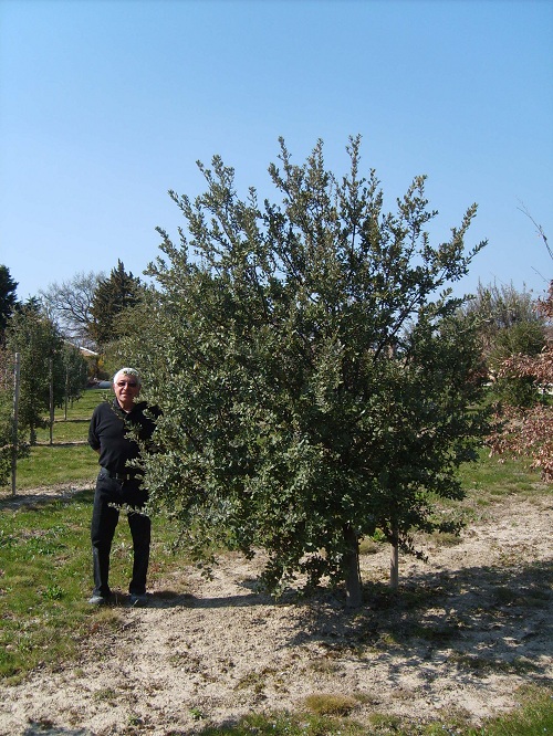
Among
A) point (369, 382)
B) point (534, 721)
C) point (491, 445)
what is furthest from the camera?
point (491, 445)

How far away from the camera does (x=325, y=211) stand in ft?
17.0

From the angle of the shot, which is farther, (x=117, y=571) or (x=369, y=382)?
(x=117, y=571)

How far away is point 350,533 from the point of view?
16.6 ft

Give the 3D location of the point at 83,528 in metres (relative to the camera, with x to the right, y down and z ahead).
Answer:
(-2.62, 2.19, 8.51)

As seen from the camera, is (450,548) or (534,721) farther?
(450,548)

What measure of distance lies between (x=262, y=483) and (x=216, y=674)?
142 cm

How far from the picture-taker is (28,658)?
4.57 meters

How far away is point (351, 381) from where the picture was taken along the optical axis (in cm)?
482

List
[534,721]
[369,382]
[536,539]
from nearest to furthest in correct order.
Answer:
1. [534,721]
2. [369,382]
3. [536,539]

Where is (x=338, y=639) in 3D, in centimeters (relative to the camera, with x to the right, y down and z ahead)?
(49, 212, 488)

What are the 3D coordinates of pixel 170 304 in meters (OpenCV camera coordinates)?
(-0.90, -0.54, 5.32)

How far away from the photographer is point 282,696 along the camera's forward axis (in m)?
4.03

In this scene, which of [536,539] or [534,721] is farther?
[536,539]

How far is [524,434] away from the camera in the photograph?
21.2ft

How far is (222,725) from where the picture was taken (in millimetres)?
3695

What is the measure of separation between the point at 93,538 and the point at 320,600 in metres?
2.13

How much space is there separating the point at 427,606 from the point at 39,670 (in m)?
3.18

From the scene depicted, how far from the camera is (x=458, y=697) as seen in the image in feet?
13.0

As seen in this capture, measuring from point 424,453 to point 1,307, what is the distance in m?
45.9

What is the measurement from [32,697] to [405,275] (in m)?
3.98

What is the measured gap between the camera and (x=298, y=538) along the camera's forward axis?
4.41m

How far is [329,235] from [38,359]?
16787mm
